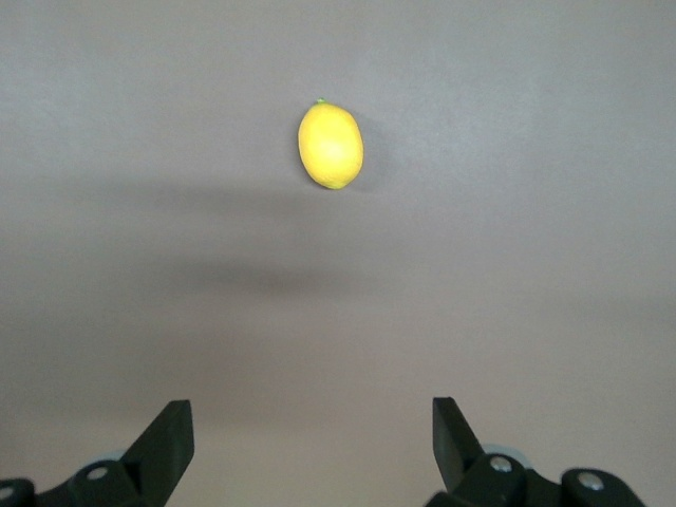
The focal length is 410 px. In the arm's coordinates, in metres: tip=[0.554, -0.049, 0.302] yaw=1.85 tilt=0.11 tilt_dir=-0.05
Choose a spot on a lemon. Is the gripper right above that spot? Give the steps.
Lemon: pixel (330, 136)
Where the gripper would land: (337, 249)
Offset right in the picture: about -0.004 m
Offset up in the picture: about 0.119 m
Picture right, in the arm's axes = (cos(yaw), sin(yaw)) = (cos(1.85), sin(1.85)) = (-0.276, 0.961)
Picture up, in the arm's axes = (-sin(yaw), cos(yaw)) = (-0.961, -0.276)
Move = offset right * picture right + offset up * picture up = -0.004 * (-0.276, 0.961) + 0.119 * (-0.961, -0.276) = (-0.113, -0.037) m
New position = tip + move = (0.554, -0.049) + (-0.113, -0.037) = (0.441, -0.086) m
Distance to move = sqrt((-0.113)^2 + (-0.037)^2) = 0.119 m
Lined up (within 0.02 m)? 0.119 >= 0.02, so no
